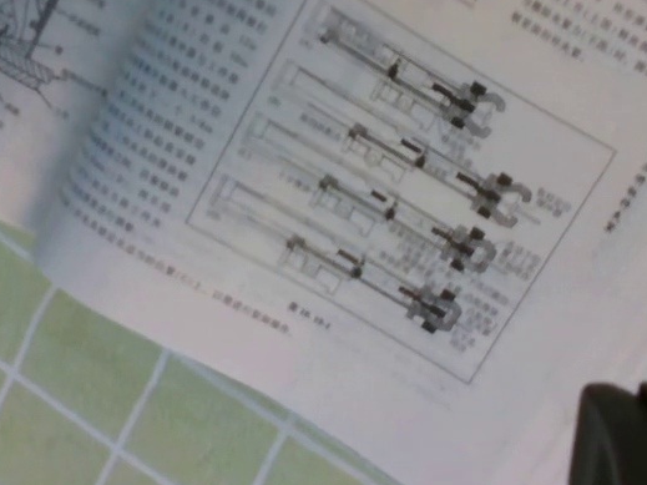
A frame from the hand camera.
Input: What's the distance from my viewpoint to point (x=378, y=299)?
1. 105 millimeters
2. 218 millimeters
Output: 2
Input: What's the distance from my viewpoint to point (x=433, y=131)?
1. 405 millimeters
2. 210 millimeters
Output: 2
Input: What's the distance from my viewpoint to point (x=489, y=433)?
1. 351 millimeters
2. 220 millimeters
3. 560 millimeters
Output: 2
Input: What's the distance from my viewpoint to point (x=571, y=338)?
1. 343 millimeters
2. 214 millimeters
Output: 2
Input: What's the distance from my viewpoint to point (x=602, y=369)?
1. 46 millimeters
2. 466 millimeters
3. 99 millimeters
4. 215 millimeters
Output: 4
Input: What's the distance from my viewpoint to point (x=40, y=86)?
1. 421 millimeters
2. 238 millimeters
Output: 2
